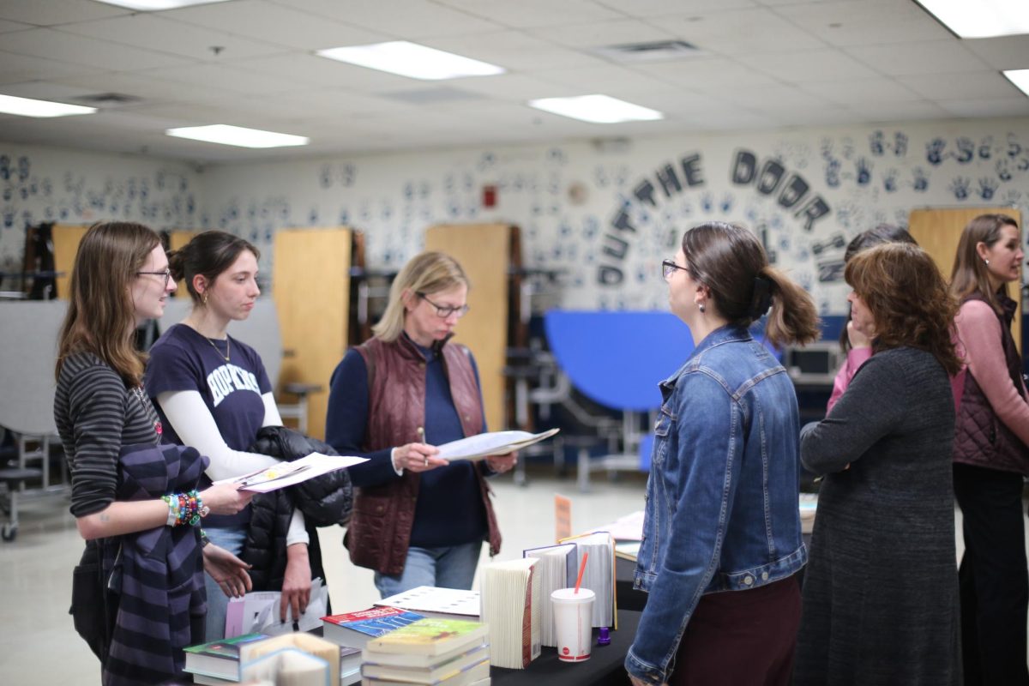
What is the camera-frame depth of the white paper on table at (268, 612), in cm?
239.6
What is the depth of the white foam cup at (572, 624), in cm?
205.5
